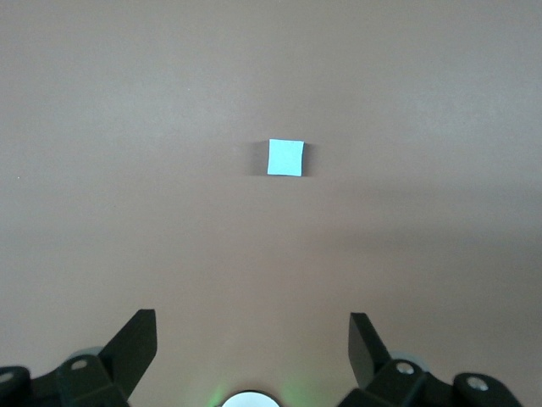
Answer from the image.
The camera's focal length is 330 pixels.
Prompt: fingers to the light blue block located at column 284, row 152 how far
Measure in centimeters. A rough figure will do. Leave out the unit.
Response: 43

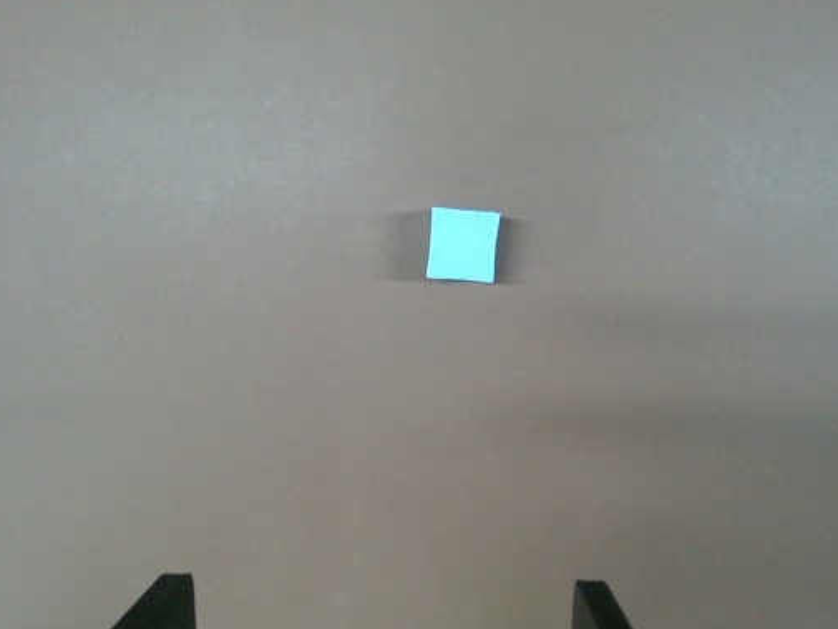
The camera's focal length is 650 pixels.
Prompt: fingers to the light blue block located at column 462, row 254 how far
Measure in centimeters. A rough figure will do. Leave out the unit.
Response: 42

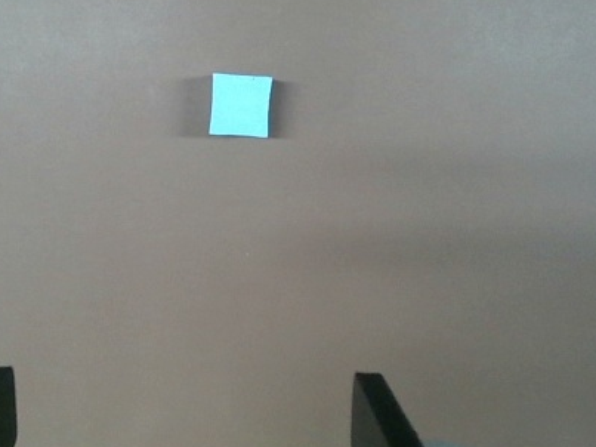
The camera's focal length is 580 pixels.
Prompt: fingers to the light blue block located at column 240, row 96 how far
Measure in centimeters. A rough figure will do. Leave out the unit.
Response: 43

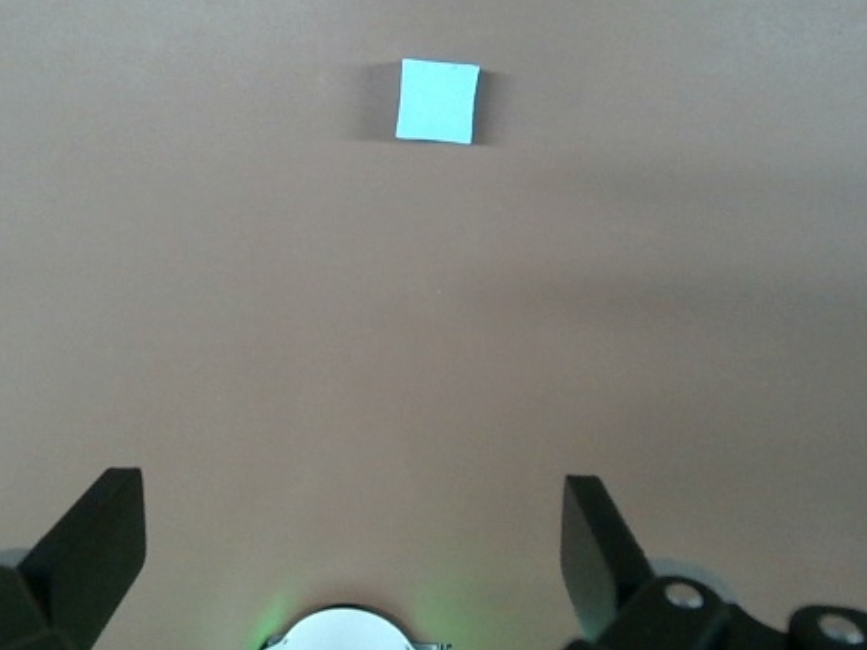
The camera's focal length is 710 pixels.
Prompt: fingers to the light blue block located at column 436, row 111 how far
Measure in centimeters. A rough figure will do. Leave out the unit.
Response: 42

